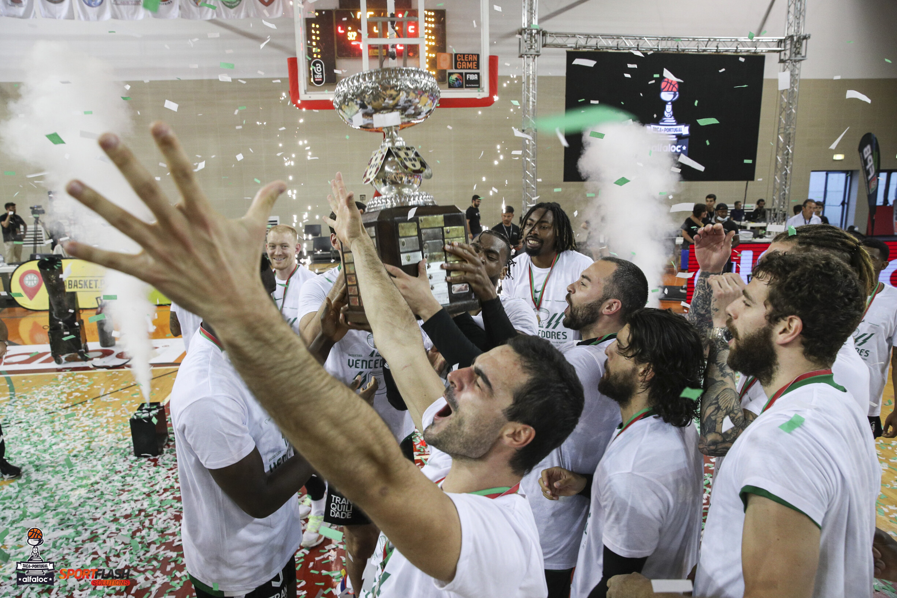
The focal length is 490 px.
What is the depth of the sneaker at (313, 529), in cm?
295.7
